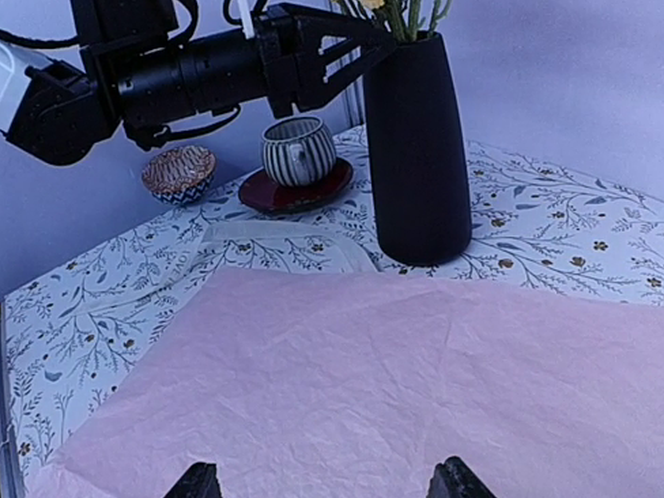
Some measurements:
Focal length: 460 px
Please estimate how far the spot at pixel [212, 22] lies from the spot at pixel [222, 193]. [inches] 10.9 in.
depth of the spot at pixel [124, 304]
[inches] 18.9 in.
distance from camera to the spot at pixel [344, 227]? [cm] 53.2 cm.
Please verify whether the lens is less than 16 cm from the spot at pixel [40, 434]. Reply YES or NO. NO.
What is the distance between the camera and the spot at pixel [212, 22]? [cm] 65.2 cm.
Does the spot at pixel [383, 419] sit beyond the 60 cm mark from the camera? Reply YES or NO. NO.
